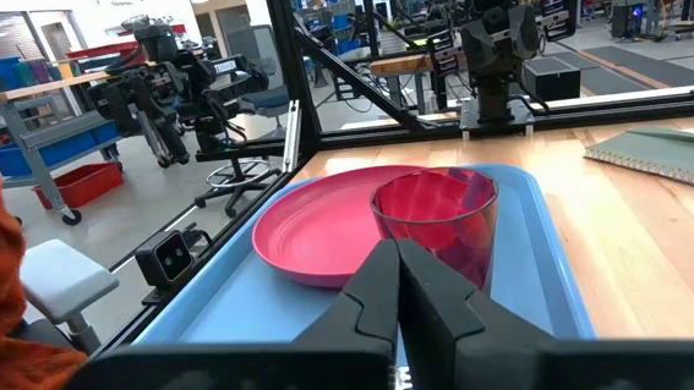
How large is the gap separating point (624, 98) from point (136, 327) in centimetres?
82.4

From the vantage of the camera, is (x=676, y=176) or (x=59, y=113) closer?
(x=676, y=176)

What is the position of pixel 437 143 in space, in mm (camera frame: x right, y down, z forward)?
(168, -95, 726)

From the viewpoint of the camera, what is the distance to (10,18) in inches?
159.86

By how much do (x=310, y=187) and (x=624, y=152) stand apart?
0.434 metres

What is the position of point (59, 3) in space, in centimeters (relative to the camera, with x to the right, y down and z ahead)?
(-303.9, -203.4, 428.9)

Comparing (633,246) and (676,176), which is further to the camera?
(676,176)

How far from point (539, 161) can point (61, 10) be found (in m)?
5.294

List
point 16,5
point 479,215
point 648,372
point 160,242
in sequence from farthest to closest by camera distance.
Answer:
point 16,5 → point 160,242 → point 479,215 → point 648,372

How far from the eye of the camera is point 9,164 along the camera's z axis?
10.163ft

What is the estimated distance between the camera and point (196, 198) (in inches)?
128.42

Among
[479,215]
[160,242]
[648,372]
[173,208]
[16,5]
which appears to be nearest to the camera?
[648,372]

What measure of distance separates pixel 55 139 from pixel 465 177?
372.8 cm

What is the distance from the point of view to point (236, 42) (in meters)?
3.750

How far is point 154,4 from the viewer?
4.615 meters

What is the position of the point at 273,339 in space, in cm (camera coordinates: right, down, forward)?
(-6.1, 12.2, 33.7)

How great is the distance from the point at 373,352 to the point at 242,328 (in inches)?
13.80

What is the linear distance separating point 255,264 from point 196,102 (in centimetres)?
54.1

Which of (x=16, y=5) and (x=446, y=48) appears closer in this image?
(x=446, y=48)

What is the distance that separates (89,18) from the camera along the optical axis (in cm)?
445.5

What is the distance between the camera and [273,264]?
38.4 cm

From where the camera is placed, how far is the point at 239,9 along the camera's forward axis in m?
4.491

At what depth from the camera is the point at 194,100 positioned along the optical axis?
0.856 m
